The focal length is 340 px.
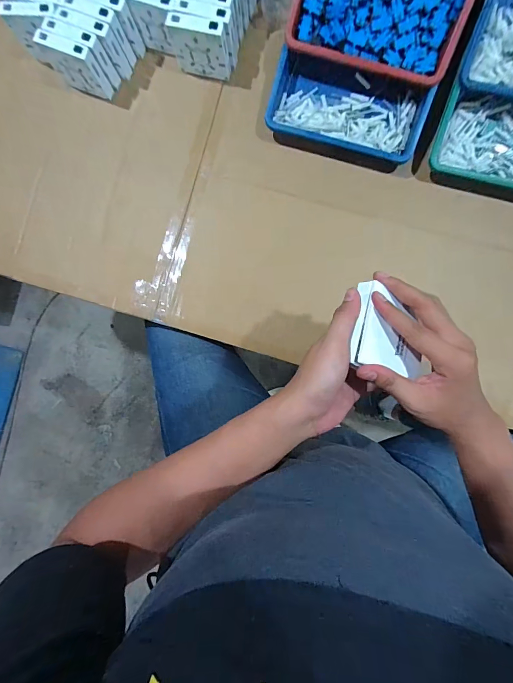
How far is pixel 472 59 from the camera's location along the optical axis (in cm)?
47.2

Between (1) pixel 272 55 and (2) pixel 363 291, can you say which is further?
(1) pixel 272 55

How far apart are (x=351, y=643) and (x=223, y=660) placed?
0.062 metres

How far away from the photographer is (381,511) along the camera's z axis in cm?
27.0

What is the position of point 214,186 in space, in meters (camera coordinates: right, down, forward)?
(-0.072, -0.267, 0.583)

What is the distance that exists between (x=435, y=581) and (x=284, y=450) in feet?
0.504

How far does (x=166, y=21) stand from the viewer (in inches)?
19.49

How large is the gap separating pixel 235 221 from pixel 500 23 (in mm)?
452

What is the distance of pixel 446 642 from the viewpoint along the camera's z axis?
17.5 cm

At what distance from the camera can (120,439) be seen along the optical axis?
1318 millimetres

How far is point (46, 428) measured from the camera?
1.354 m

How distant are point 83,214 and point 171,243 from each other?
16.9 centimetres

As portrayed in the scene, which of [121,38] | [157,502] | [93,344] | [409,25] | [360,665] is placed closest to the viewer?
[360,665]

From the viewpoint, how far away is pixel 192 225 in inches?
23.05

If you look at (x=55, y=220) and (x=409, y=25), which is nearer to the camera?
(x=409, y=25)

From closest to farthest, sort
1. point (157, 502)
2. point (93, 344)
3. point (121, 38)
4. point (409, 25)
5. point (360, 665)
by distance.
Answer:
1. point (360, 665)
2. point (157, 502)
3. point (409, 25)
4. point (121, 38)
5. point (93, 344)

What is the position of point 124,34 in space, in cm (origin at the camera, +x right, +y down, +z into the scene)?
(-20.7, -48.2, 53.0)

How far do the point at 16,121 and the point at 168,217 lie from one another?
1.102ft

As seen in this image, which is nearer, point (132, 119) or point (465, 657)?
point (465, 657)

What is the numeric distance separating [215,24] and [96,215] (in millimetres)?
341

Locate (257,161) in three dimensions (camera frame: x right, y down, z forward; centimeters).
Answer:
(0.2, -31.0, 58.0)

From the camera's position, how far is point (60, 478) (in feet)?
4.479

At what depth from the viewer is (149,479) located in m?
0.333
